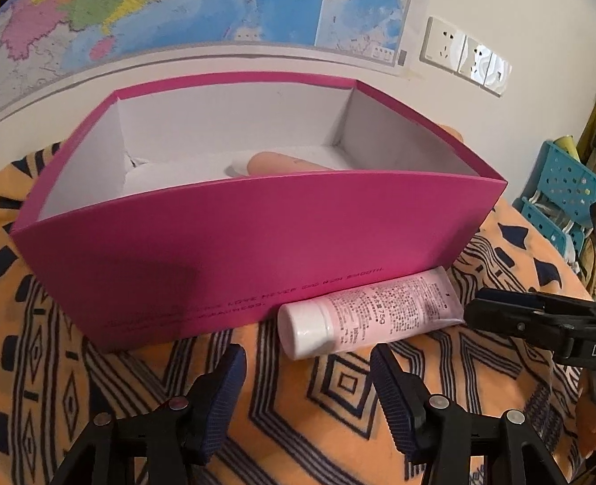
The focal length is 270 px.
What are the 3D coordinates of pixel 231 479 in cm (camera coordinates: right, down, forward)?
(-3.5, 11.4, 9.5)

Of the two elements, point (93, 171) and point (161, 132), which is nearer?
point (93, 171)

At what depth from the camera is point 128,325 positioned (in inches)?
4.93

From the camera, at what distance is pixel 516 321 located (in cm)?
11.2

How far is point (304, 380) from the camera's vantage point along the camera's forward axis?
14.3 centimetres

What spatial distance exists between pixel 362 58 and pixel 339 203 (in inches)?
13.23

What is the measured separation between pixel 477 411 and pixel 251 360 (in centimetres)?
15.6

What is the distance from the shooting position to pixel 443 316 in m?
0.175

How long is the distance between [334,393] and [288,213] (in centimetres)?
10.3

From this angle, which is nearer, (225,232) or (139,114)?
(225,232)

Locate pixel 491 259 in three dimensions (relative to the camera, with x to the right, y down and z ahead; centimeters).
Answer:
(21.5, 1.2, 25.1)

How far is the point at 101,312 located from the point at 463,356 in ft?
0.764

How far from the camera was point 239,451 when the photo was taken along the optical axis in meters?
0.107

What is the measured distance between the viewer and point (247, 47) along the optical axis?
0.280 metres

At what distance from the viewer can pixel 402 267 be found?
7.26 inches

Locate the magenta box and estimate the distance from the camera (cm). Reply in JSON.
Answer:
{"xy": [244, 250], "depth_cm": 11.9}

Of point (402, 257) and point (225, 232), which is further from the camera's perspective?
point (402, 257)

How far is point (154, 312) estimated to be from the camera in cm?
12.6

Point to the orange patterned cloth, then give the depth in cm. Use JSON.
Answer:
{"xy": [316, 416], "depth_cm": 12.7}

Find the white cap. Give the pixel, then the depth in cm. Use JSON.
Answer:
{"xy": [307, 332], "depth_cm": 13.6}
